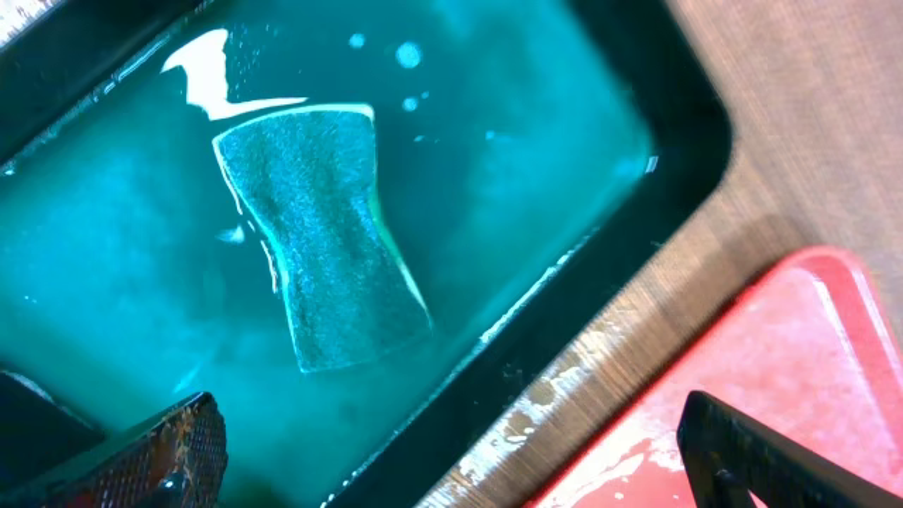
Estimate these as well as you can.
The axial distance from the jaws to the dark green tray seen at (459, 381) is 0.09 meters.
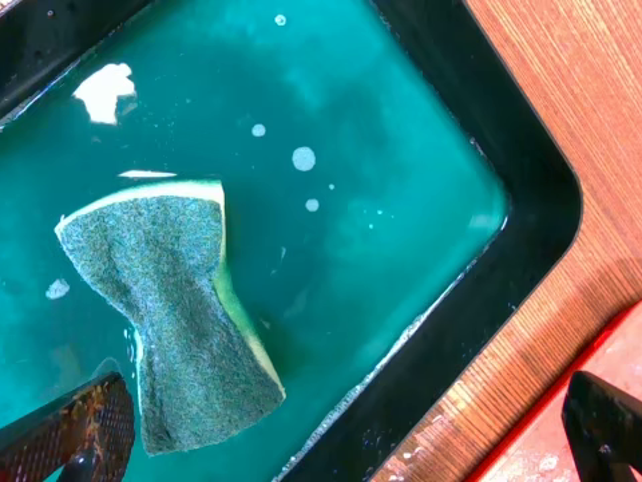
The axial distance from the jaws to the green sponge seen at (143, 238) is 0.06 meters.
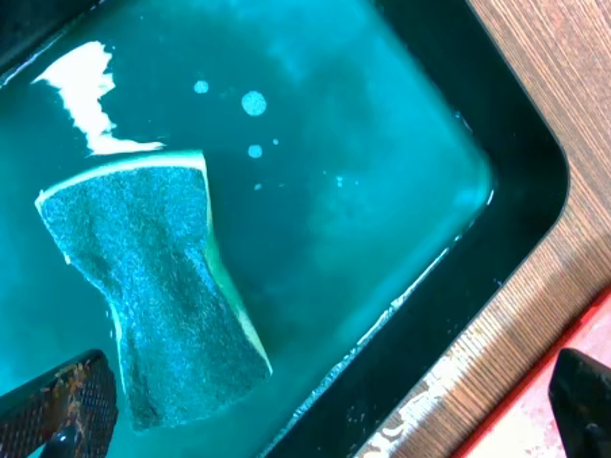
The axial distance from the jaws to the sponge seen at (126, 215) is 0.06 meters.
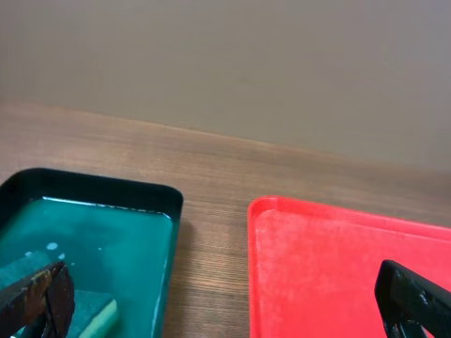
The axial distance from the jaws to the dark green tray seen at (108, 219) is 0.22 meters.
